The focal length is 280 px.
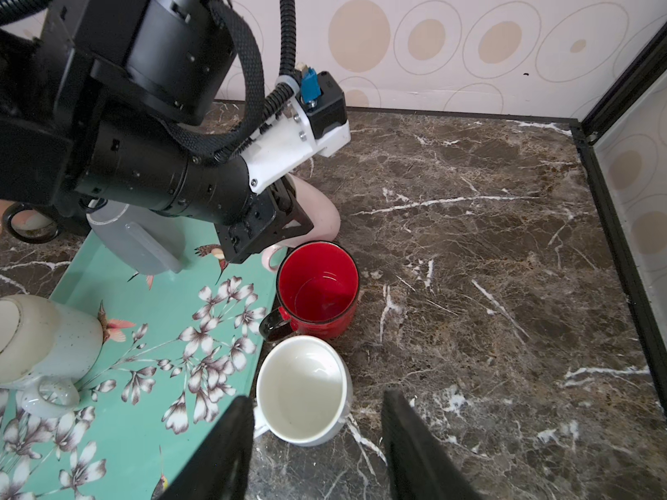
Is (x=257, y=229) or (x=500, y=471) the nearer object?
(x=257, y=229)

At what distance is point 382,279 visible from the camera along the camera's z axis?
1.256ft

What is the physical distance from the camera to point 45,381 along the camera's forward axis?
27.9cm

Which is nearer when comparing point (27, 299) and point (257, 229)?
point (257, 229)

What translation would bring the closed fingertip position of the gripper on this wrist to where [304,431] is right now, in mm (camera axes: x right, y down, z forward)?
(-20, 91, 137)

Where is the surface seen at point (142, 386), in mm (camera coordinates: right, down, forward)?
(-228, 152, 320)

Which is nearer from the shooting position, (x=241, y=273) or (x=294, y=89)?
(x=294, y=89)

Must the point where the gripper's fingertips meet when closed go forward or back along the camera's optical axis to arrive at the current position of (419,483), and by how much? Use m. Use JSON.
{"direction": "back", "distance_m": 0.030}

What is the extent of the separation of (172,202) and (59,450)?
331 millimetres

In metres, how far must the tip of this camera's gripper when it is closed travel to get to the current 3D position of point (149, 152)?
0.151

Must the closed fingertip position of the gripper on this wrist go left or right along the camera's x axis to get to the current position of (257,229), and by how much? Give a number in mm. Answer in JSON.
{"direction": "left", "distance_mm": 55}

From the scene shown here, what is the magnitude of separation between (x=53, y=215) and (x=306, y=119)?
423 mm

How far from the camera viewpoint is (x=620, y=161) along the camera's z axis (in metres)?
0.491

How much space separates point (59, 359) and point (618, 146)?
33.49 inches

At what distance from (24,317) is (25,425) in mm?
141

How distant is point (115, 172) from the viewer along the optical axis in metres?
0.139

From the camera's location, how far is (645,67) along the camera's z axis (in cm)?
43.6

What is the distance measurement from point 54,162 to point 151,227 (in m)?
0.249

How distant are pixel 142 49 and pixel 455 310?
14.70 inches

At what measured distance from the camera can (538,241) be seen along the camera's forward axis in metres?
0.404

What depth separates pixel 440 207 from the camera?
0.432 metres

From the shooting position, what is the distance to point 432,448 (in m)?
0.070

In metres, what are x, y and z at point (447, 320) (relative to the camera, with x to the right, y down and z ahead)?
(0.140, 0.082, 0.357)

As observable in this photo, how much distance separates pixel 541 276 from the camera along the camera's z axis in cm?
38.1

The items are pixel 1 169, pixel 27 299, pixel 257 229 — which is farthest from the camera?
pixel 27 299

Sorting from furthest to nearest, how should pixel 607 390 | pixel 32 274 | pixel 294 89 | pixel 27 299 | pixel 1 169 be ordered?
pixel 32 274 > pixel 607 390 > pixel 27 299 > pixel 294 89 > pixel 1 169

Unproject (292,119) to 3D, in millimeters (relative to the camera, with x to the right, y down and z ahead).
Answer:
(-31, -90, 205)
